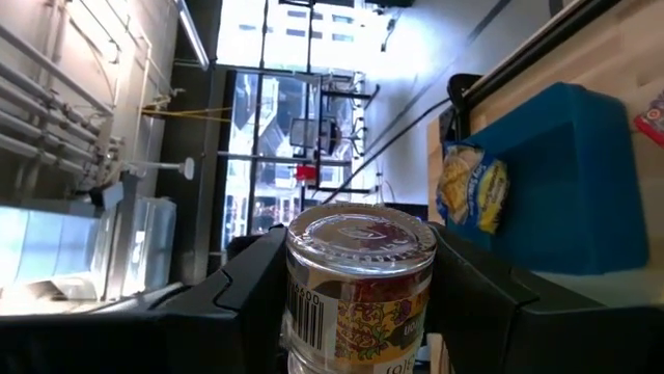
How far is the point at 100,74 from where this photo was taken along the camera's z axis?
3321 millimetres

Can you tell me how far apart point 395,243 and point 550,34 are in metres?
0.45

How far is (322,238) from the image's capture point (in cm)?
9.2

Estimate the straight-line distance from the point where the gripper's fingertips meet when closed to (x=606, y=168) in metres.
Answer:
0.31

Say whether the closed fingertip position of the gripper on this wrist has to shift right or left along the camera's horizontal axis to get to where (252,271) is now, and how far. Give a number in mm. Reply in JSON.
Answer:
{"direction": "left", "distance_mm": 27}

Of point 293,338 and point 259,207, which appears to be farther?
point 259,207

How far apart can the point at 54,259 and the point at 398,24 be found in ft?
12.69

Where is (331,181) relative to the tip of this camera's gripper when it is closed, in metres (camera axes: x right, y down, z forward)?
(0.011, -0.079, 4.594)

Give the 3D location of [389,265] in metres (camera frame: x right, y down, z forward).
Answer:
(0.015, 0.019, 0.083)

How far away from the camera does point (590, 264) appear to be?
28.9 centimetres

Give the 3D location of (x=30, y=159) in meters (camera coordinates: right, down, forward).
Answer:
(-2.288, -0.199, 2.558)

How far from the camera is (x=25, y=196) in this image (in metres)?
2.53

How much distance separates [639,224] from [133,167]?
4227 mm

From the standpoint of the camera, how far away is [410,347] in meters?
0.09

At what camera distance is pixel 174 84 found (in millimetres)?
4587

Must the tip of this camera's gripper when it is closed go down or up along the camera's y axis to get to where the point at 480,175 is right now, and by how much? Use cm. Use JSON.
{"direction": "up", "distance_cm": 3.3}

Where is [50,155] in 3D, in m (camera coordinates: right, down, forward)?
(-2.271, -0.246, 2.717)

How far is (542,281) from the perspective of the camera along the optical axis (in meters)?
0.07

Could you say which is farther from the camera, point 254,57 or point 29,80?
point 254,57

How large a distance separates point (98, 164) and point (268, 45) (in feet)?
8.87

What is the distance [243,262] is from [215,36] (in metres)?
5.25

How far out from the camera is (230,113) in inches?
182.32

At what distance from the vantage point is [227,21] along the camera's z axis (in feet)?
15.55

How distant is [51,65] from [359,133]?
3434 mm

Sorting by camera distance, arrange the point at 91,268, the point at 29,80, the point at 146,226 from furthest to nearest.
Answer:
the point at 146,226 > the point at 91,268 > the point at 29,80

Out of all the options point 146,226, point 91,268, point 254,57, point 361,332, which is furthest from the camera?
point 254,57

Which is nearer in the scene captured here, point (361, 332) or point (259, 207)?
point (361, 332)
